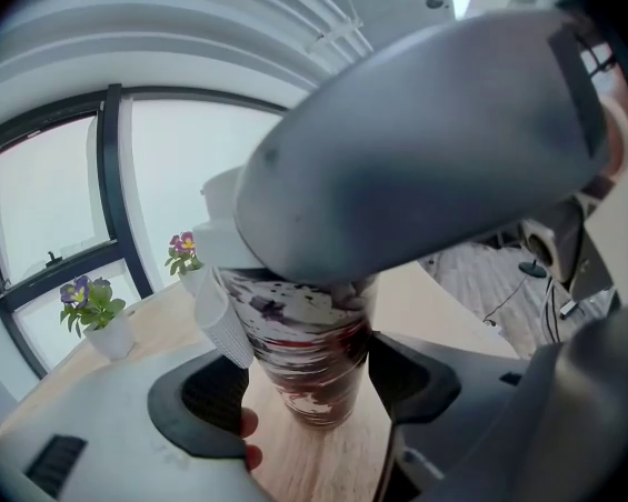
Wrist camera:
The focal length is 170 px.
Prompt: Find the travel cup. Give the pixel, then the depth in m.
Response: (306,340), 0.066 m

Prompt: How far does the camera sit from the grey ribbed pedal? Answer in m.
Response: no grey ribbed pedal in this image

Prompt: What is the true 3D distance from pixel (314,303) to pixel (155,198)? Answer in m.
Response: 1.131

